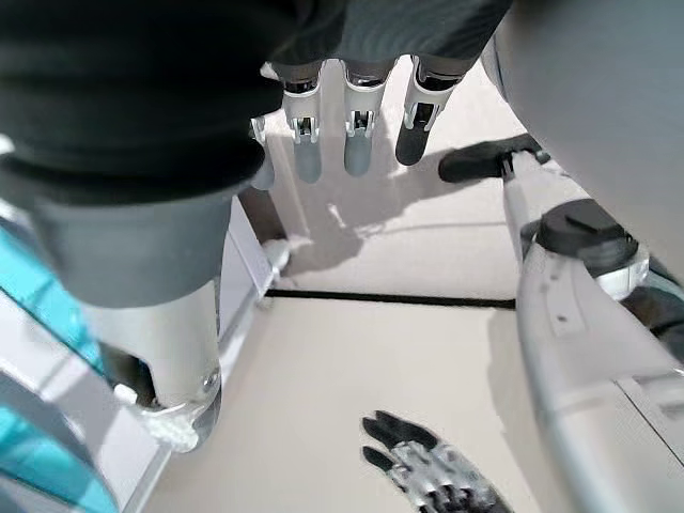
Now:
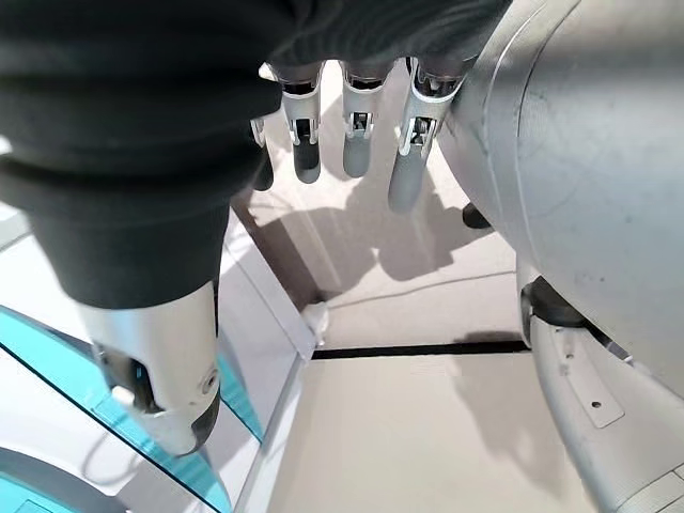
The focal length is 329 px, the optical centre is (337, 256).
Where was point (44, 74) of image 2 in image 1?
on the gripper
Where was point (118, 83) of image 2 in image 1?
on the gripper
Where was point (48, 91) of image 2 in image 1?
on the gripper
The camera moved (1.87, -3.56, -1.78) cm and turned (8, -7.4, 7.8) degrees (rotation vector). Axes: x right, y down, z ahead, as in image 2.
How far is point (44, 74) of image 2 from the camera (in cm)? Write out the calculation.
Match in image 1: it moves with the camera, so can't triangulate
Estimated depth: about 4.1 cm
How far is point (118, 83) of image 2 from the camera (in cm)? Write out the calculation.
Match in image 1: it moves with the camera, so can't triangulate
Estimated depth: about 4.3 cm
